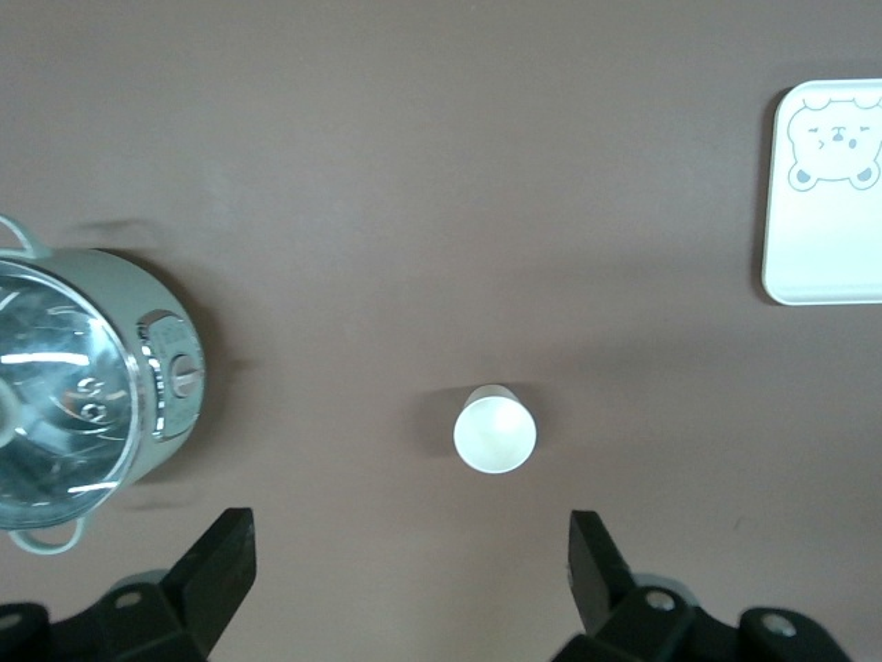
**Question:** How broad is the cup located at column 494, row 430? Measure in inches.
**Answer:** 3.1 in.

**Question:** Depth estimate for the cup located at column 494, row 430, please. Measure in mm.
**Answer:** 510 mm.

